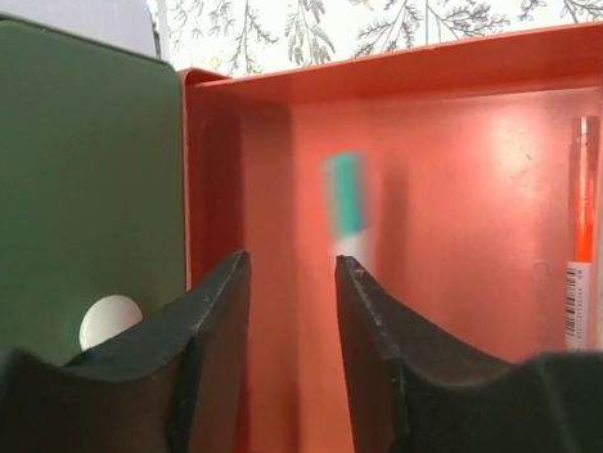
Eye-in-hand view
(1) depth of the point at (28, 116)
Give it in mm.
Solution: 143 mm.
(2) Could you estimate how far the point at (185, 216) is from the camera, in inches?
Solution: 7.6 in.
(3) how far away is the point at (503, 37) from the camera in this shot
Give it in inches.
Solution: 5.7 in.
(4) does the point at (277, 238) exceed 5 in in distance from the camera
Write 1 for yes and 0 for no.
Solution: 1
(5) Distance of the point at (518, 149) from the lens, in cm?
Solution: 19.6 cm.
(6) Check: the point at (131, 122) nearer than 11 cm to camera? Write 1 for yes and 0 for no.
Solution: 0
